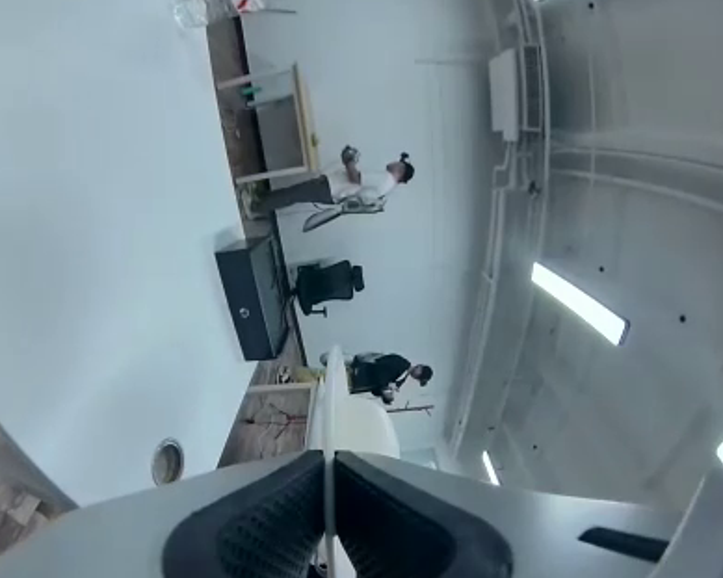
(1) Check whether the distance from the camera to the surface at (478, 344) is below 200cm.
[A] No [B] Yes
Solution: A
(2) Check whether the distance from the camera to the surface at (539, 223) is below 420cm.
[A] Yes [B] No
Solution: A
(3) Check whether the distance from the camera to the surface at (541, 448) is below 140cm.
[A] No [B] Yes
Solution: A
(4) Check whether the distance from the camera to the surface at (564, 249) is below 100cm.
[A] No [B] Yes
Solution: A
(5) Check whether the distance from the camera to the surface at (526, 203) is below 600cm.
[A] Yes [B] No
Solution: A
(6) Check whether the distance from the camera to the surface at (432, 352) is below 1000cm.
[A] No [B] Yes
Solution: B
